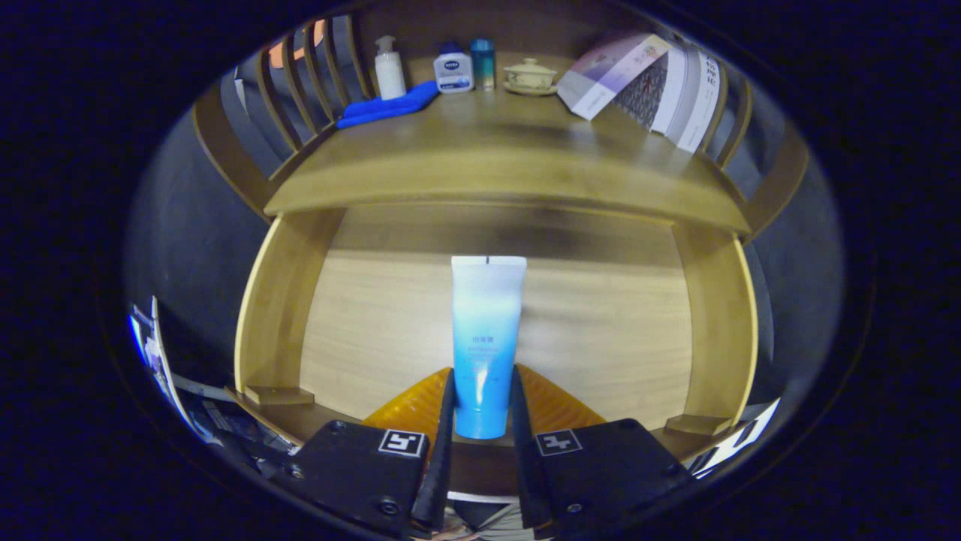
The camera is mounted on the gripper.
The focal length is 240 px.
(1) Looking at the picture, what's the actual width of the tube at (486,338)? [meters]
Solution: It's about 0.032 m across.
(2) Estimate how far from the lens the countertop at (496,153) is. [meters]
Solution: Somewhere near 0.178 m.
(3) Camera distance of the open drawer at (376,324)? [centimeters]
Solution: Roughly 23.5 cm from the viewpoint.
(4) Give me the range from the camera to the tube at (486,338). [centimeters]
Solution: It's about 11.5 cm away.
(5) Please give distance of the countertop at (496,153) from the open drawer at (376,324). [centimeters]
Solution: I get 22.5 cm.
